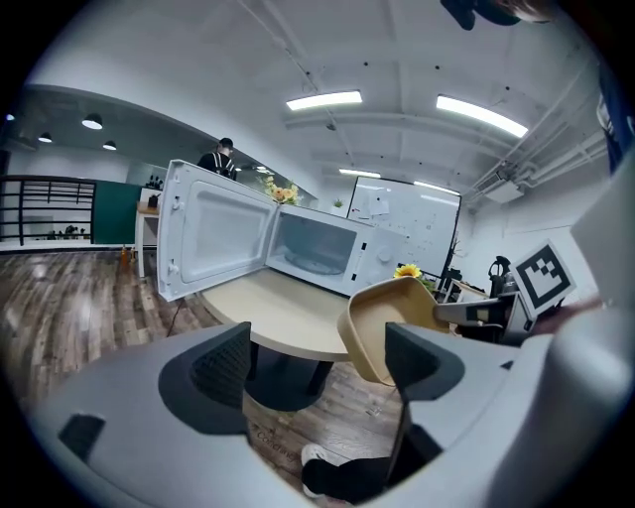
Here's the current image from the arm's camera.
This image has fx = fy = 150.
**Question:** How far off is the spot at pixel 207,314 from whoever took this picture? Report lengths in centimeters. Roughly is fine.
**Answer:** 110 centimeters.

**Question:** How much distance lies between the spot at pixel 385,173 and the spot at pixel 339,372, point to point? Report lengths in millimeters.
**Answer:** 5087 millimeters.

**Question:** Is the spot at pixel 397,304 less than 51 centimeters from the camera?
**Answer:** Yes.

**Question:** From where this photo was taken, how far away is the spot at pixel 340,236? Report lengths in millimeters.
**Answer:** 503 millimeters.

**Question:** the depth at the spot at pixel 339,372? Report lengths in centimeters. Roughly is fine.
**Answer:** 94 centimeters.

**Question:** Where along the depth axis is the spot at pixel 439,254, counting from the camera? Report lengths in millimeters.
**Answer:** 1301 millimeters.

